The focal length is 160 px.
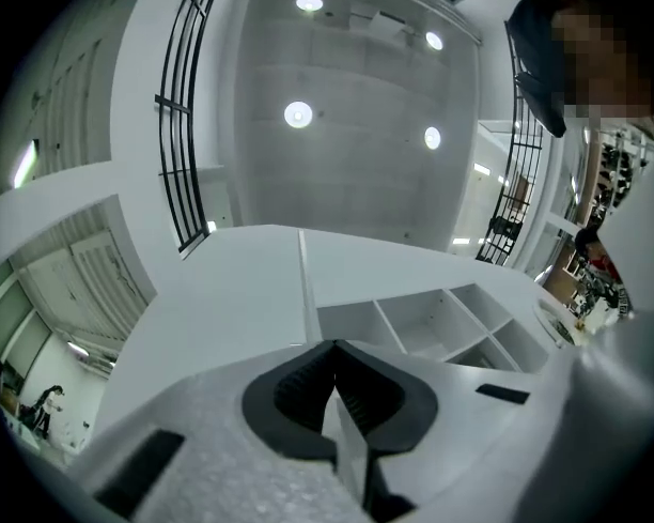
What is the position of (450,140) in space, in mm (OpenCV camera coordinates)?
(3587, -3576, 3363)

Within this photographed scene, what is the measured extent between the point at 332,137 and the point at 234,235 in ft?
12.299

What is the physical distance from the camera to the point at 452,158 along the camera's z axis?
12.008 ft

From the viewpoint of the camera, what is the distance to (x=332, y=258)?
56.77 inches

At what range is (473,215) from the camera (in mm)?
4385

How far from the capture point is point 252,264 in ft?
4.284

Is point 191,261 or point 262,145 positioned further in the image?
point 262,145

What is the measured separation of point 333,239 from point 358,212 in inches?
137.49

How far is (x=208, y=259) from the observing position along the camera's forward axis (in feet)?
4.429

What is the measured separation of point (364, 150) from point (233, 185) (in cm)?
353.8

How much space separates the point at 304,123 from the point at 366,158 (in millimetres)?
2097

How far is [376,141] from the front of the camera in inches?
151.45

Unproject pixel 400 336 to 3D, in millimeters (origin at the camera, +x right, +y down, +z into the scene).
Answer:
(375, 387, 744)

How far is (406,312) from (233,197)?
372.9 cm

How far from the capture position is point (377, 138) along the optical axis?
3792 millimetres

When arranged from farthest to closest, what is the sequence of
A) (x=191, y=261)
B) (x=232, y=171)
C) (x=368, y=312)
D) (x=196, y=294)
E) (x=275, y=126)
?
(x=275, y=126)
(x=232, y=171)
(x=191, y=261)
(x=196, y=294)
(x=368, y=312)

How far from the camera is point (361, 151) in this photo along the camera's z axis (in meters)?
3.982

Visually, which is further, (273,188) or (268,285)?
(273,188)

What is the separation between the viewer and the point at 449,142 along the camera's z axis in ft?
11.186

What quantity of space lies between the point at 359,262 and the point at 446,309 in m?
0.818

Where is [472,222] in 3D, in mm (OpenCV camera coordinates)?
(5242, -1409, 4539)

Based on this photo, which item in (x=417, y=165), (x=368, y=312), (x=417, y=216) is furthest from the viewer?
(x=417, y=216)

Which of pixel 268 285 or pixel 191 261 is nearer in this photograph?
pixel 268 285
